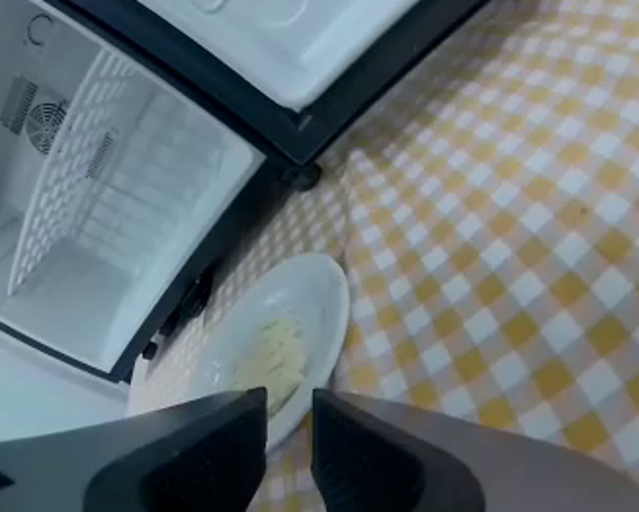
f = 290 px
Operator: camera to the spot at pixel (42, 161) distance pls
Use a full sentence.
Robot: The spot at pixel (42, 161) has a depth from the camera of 346 mm.
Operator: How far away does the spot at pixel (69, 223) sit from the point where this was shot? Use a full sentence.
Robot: In camera coordinates, the spot at pixel (69, 223) has a depth of 408 mm.
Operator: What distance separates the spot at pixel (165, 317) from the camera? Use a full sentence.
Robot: In camera coordinates, the spot at pixel (165, 317) has a depth of 318 mm.
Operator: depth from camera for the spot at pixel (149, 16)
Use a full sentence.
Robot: The distance from the camera to the spot at pixel (149, 16) is 131 mm.
